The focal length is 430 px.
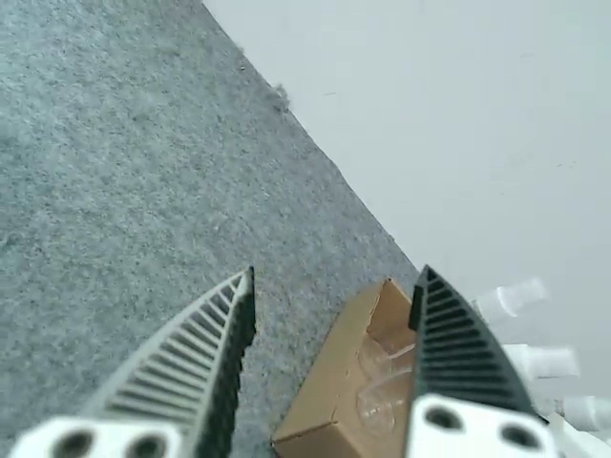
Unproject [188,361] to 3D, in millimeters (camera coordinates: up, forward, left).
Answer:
(-29, 95, 26)

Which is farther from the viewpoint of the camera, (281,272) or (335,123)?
(335,123)

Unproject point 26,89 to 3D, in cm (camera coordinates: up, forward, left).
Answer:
(8.6, 26.3, 17.0)

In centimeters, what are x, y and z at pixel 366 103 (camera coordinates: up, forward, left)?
(13.7, 46.2, -6.5)

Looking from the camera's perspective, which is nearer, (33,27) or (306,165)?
(33,27)

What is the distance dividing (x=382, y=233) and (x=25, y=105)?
0.359 m

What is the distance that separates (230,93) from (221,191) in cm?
14.3

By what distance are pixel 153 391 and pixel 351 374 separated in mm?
258

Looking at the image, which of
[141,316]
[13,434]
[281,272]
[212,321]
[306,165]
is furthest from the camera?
[306,165]

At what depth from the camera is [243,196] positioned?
1.161 ft

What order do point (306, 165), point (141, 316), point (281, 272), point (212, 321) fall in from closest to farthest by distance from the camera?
point (212, 321) → point (141, 316) → point (281, 272) → point (306, 165)

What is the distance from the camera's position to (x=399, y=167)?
18.64 inches

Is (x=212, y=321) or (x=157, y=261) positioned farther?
(x=157, y=261)

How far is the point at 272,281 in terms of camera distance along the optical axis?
0.319 m

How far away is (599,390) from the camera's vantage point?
47.4 centimetres

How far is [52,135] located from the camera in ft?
0.845

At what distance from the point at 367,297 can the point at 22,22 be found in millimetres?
313

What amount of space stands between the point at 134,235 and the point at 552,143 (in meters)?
0.377

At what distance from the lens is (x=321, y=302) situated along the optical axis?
34.6cm

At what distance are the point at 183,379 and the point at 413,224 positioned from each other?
16.91 inches

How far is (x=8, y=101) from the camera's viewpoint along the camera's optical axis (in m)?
0.249

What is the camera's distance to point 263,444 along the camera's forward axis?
0.790 feet

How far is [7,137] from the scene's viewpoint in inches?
9.29
